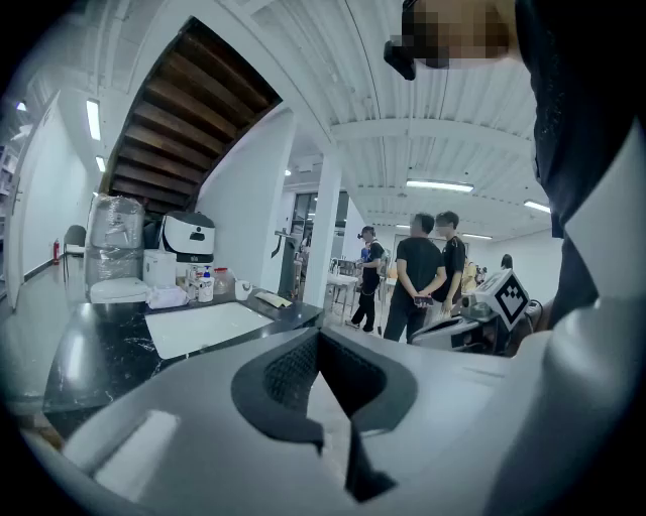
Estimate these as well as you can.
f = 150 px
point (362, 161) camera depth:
249 cm
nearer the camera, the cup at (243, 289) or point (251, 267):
the cup at (243, 289)
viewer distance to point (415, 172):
239 cm
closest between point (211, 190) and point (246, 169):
point (246, 169)
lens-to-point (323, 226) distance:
205 cm
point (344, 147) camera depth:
219 cm
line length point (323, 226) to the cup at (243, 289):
151 cm
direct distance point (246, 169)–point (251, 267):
115 cm
